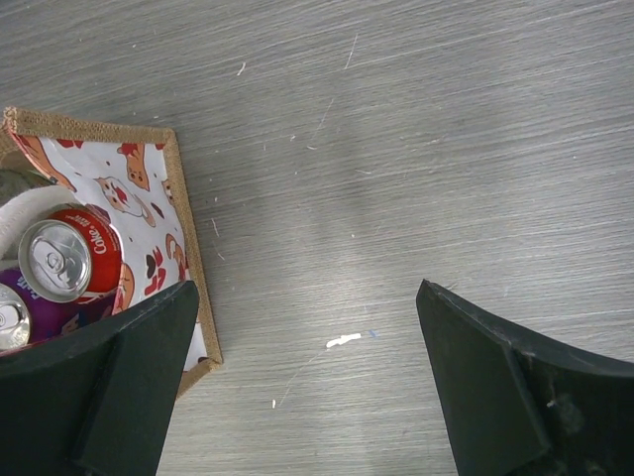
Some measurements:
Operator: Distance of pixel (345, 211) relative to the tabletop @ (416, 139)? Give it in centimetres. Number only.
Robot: 8.1
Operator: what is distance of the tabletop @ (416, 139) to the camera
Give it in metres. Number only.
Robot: 0.309
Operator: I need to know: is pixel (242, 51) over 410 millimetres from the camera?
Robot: Nope
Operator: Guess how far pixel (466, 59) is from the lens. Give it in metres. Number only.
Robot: 0.294
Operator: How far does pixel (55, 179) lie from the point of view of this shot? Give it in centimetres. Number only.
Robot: 20.2
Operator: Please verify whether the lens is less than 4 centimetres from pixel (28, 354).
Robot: Nope
